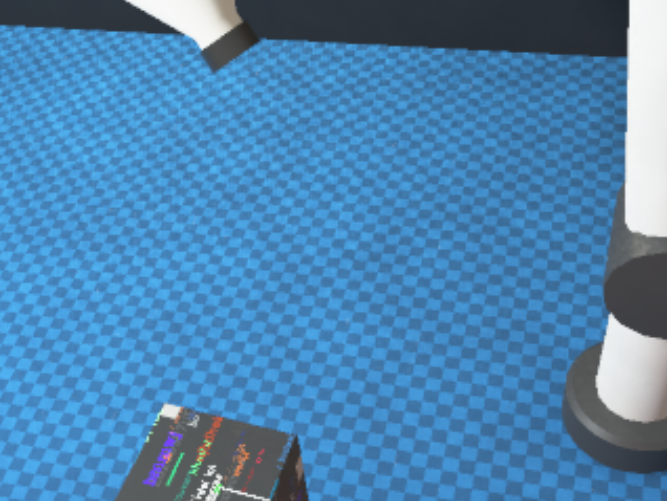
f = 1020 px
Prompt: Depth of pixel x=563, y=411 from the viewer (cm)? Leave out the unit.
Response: 70.9

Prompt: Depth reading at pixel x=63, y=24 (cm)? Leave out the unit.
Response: 109.8

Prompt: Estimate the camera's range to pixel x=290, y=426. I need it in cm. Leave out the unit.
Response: 72.5

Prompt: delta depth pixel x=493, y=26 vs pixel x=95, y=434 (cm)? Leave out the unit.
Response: 26.3

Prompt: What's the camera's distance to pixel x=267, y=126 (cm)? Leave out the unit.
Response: 96.1

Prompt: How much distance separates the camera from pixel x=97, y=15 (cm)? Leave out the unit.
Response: 108.0

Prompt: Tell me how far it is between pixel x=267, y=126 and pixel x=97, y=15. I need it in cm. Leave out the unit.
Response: 25.9

